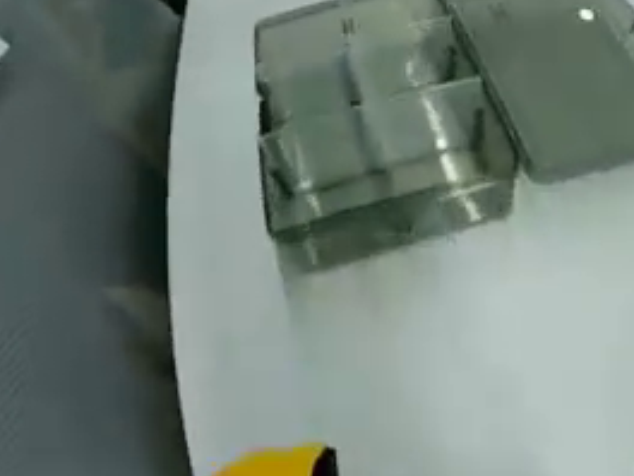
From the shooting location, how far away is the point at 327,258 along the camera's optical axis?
244 millimetres

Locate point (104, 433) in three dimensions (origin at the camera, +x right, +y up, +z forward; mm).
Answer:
(-109, -90, 220)

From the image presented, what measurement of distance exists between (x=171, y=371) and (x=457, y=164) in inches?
7.78

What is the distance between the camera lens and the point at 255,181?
0.976ft

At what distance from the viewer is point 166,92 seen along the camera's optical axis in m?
0.40

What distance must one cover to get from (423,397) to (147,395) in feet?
0.48

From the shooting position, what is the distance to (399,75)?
28.8cm

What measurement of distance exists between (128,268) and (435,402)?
0.20m

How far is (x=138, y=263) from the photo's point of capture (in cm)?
31.3

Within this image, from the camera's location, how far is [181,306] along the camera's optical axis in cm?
27.2

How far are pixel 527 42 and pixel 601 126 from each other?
0.07 m

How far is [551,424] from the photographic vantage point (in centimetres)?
18.8

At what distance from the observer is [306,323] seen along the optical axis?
0.25 m

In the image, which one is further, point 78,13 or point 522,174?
point 78,13

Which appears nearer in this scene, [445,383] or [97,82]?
[445,383]

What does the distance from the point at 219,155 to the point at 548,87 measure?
20.0cm

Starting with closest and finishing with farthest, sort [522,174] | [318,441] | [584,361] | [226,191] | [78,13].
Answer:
[584,361] → [318,441] → [522,174] → [226,191] → [78,13]

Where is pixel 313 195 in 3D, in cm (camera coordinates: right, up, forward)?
(-0.2, 2.3, 27.7)

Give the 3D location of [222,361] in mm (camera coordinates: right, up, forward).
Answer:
(-50, -61, 250)

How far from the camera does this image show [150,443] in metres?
0.24

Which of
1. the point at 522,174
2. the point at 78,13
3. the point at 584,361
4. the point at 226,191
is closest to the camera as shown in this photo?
the point at 584,361

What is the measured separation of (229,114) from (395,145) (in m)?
0.13

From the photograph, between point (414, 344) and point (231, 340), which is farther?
point (231, 340)
